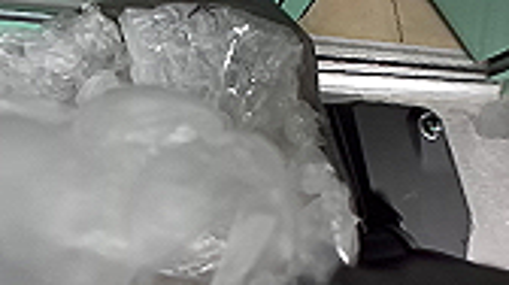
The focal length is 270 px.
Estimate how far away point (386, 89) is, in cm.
93.9
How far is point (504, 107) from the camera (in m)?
1.16
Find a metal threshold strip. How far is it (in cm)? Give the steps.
Location: (368, 68)
Edge pixels: (405, 46), (405, 95)
Size in the image = 95 - 46 = 49 px
Physical size ≈ 18.2 cm
Depth = focal length · physical size / size in the image = 270 · 18.2 / 49 = 100.3 cm
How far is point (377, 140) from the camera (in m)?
0.55
